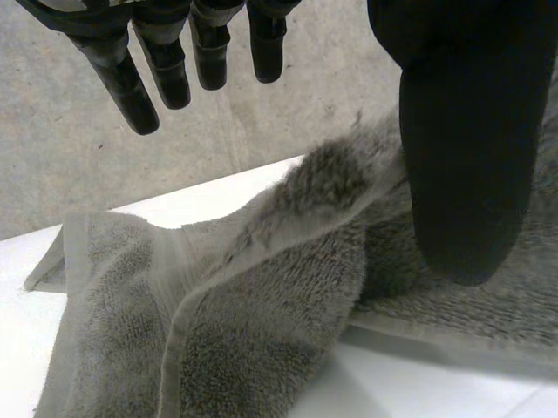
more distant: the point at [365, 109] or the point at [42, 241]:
the point at [365, 109]
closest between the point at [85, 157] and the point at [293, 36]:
the point at [85, 157]
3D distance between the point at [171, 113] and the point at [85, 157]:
14.8cm
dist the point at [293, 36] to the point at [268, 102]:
12.6cm
